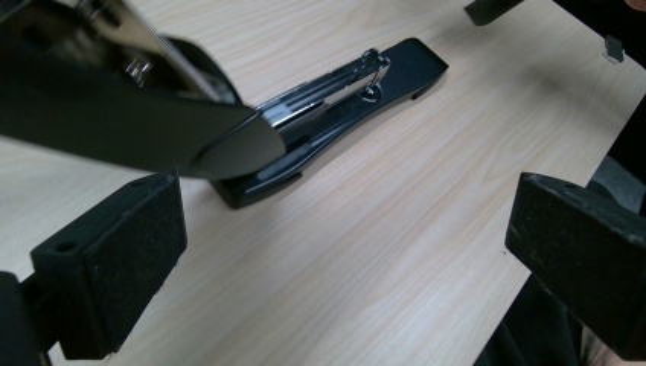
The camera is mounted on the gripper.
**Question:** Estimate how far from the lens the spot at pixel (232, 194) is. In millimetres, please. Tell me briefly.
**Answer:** The spot at pixel (232, 194) sits 197 millimetres from the camera.

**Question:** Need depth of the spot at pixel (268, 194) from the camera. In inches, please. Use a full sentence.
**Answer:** The distance between the lens and the spot at pixel (268, 194) is 8.2 inches.

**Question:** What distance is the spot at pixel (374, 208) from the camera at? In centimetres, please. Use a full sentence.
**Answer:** The range from the camera to the spot at pixel (374, 208) is 22.7 centimetres.

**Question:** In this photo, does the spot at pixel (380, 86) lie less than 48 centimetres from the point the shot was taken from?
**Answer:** yes

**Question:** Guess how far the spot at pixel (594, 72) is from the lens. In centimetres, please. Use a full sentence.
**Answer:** Measured from the camera, the spot at pixel (594, 72) is 38.1 centimetres away.

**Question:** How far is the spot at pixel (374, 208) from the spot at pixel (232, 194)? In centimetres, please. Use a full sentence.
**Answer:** A string stretched from the spot at pixel (374, 208) to the spot at pixel (232, 194) would measure 9.5 centimetres.

